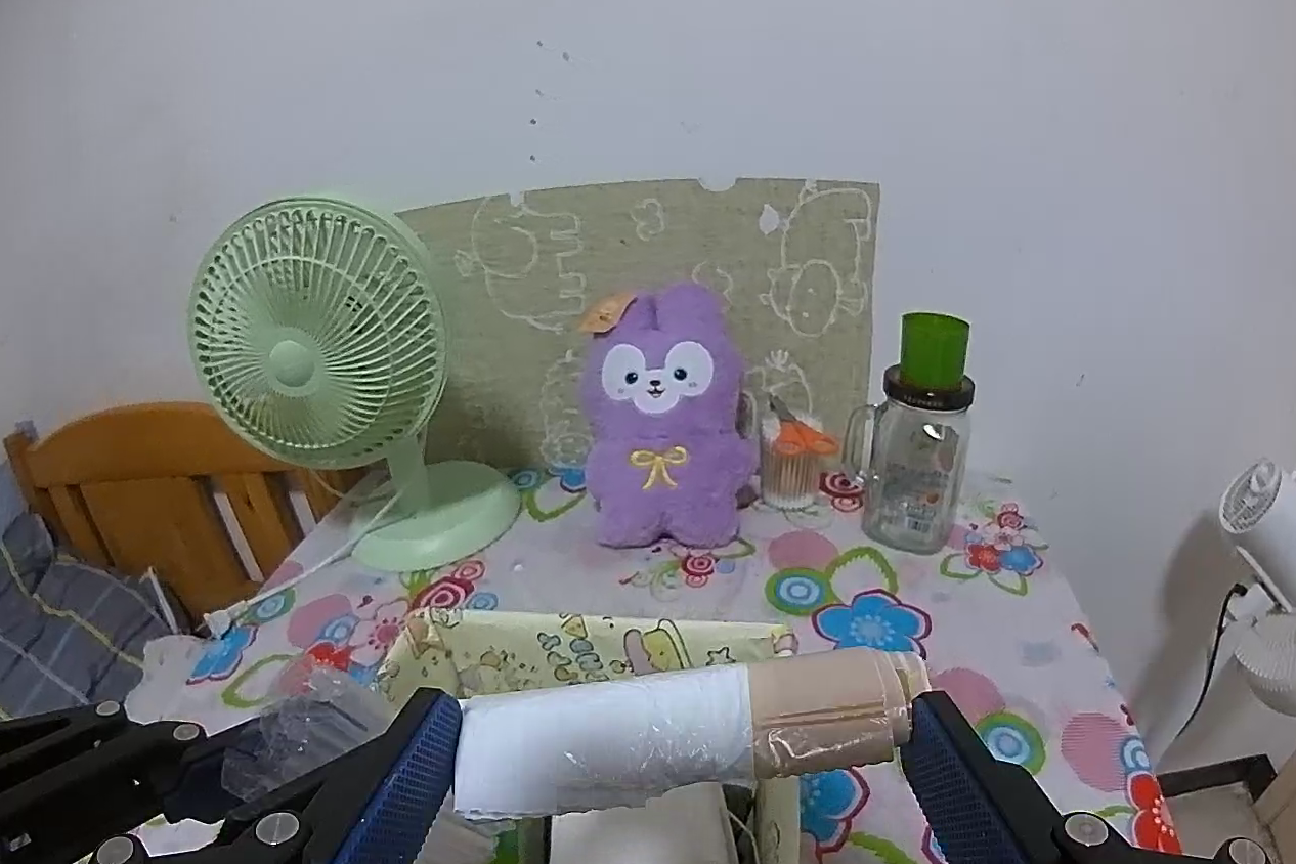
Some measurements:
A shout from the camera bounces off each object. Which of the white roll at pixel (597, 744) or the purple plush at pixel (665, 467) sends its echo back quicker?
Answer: the white roll
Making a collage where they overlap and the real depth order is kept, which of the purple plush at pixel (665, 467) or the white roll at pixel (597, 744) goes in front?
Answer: the white roll
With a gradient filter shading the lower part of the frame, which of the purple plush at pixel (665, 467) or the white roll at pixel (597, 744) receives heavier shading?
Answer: the white roll
